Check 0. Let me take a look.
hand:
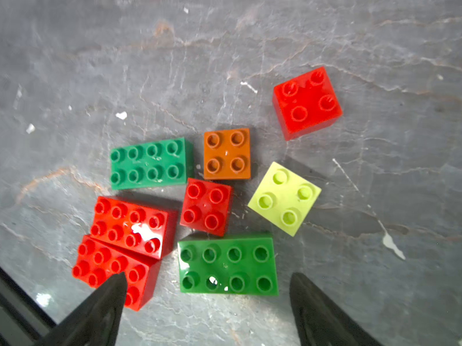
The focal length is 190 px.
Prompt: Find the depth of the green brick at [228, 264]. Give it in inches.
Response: 4.9 inches

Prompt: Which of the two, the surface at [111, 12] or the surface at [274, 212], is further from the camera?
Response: the surface at [111, 12]

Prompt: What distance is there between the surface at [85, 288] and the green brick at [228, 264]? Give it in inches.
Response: 5.5 inches

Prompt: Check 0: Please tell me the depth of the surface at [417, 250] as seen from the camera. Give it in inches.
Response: 5.1 inches

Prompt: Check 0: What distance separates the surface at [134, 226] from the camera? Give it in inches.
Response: 5.5 inches

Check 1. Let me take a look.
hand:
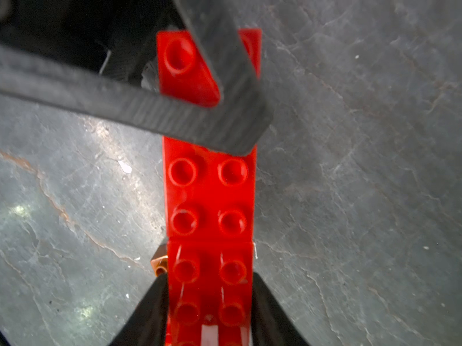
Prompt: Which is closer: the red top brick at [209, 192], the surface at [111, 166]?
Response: the red top brick at [209, 192]

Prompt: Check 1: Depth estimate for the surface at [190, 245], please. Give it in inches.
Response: 2.7 inches

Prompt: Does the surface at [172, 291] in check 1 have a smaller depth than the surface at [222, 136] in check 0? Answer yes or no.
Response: yes

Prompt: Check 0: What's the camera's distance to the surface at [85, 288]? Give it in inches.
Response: 6.3 inches

